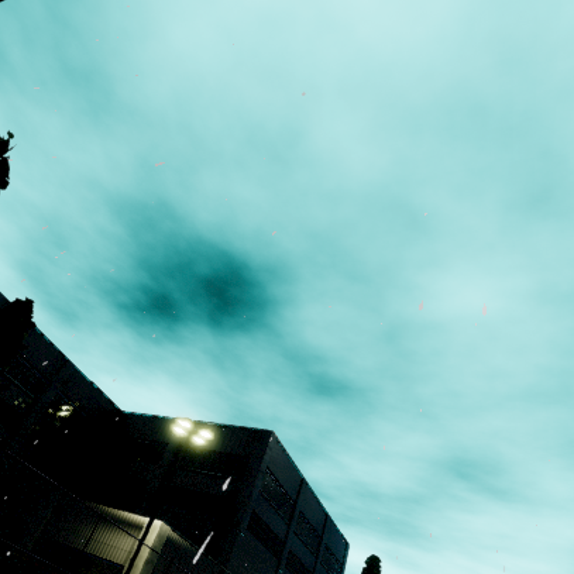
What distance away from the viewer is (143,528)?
2238 centimetres

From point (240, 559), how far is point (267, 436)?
8.48 metres

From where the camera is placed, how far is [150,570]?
21360 mm

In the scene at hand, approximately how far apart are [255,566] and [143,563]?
13001 millimetres

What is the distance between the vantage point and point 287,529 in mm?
35790

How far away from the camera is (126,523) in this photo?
2310cm

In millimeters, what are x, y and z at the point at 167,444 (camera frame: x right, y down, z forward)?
(-10183, 13857, 36340)

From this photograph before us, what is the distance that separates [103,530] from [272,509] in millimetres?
14443

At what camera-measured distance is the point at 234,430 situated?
35.3m

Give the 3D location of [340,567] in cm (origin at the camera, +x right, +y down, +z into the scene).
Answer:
(562, 3085, 4680)

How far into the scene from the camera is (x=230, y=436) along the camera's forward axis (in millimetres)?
34977

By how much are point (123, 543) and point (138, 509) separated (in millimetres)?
10972

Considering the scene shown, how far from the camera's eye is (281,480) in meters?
35.3

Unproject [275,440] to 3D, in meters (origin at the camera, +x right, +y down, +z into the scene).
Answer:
(-1.00, 12.68, 34.78)

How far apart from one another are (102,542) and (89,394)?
1730cm

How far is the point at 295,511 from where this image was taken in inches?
1453

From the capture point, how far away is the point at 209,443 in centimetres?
3510
